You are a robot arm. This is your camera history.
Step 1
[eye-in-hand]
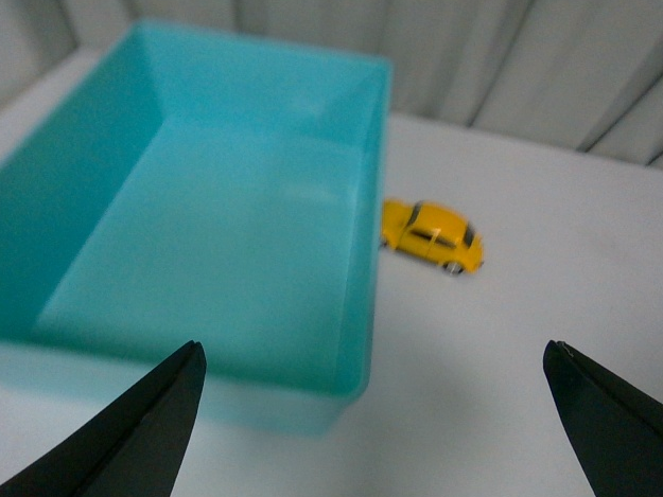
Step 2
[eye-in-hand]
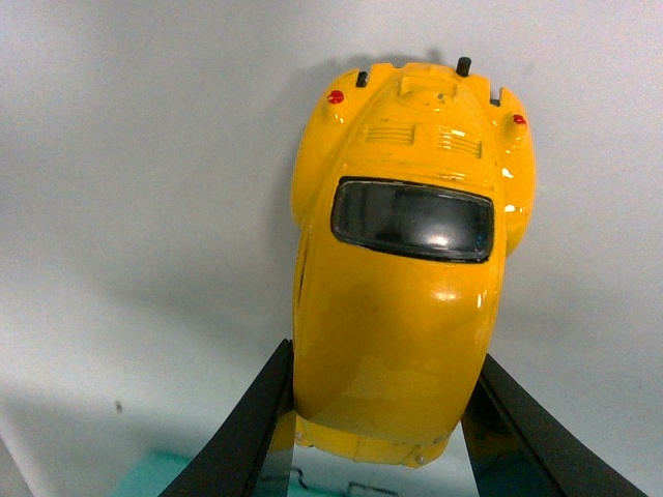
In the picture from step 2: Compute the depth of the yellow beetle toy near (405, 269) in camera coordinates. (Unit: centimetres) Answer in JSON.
{"estimate_cm": 6.7}

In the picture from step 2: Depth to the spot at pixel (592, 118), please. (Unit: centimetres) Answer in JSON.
{"estimate_cm": 8.5}

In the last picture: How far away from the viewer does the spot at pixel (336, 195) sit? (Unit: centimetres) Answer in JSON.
{"estimate_cm": 7.0}

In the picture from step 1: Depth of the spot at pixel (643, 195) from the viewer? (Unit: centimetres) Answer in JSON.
{"estimate_cm": 47.8}

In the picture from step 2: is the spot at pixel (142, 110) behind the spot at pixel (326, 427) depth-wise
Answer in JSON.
{"estimate": true}

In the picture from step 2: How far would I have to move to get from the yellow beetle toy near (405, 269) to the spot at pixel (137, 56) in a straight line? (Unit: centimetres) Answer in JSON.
{"estimate_cm": 8.5}

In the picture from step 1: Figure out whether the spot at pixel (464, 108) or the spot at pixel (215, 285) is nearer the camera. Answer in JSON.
{"estimate": "spot at pixel (215, 285)"}

